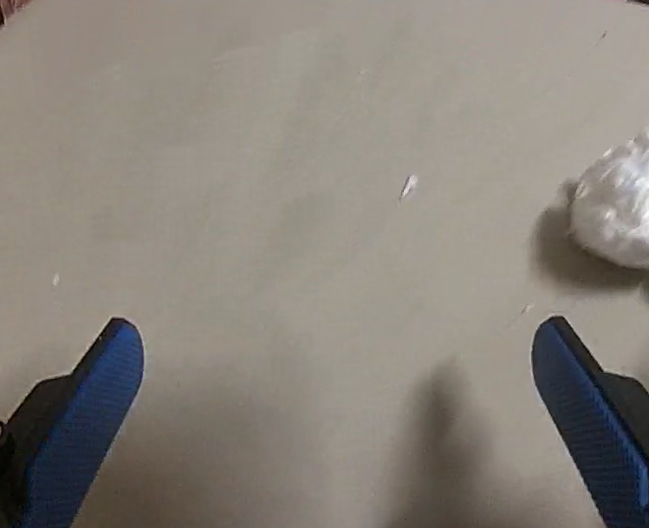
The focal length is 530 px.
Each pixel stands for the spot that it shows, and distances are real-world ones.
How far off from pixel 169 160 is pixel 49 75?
120mm

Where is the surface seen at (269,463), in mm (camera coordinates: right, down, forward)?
(-15, 55, 140)

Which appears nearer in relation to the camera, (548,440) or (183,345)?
(548,440)

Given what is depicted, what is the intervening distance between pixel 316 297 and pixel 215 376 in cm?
4.2

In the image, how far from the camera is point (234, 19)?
0.297 meters

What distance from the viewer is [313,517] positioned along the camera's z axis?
130 millimetres

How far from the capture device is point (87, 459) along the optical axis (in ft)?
0.289

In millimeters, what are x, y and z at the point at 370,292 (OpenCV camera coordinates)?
(15, 10, 176)

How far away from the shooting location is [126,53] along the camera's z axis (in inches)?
10.77

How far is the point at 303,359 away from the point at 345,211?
6.3 cm

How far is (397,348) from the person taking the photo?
0.533 feet

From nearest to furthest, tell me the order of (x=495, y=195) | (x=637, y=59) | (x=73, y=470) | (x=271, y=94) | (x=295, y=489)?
(x=73, y=470) → (x=295, y=489) → (x=495, y=195) → (x=271, y=94) → (x=637, y=59)

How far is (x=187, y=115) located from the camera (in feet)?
0.772

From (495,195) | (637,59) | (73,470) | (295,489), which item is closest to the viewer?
(73,470)

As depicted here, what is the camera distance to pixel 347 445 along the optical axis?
0.143 metres

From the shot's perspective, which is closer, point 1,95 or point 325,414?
point 325,414

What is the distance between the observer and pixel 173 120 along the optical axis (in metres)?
0.233

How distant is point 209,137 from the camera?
0.739 ft

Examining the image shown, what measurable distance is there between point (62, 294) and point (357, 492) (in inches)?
4.65

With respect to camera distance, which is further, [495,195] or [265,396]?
[495,195]

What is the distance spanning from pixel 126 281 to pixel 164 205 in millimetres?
37

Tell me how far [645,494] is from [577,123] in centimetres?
21.3

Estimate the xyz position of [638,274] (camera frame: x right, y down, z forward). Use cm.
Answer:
(11.8, 0.7, 17.7)
